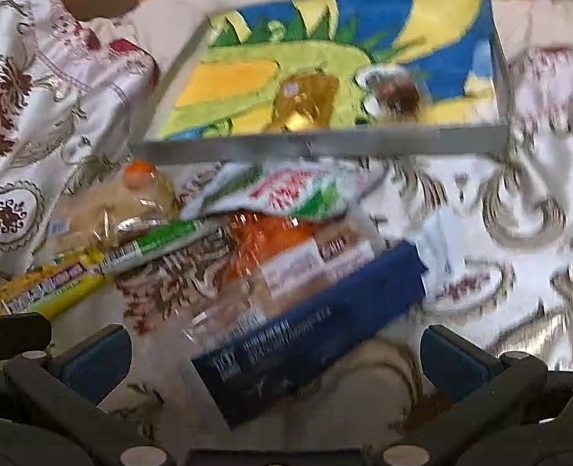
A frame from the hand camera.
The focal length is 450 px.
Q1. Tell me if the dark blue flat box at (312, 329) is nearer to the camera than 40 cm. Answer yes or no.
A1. yes

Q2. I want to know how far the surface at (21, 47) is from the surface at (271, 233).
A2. 45.2 cm

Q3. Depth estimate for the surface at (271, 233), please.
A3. 27.9 cm

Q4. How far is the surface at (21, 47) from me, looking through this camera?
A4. 47.0 cm

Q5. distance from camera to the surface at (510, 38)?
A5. 38.0 cm

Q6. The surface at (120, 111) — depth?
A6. 44.5 cm

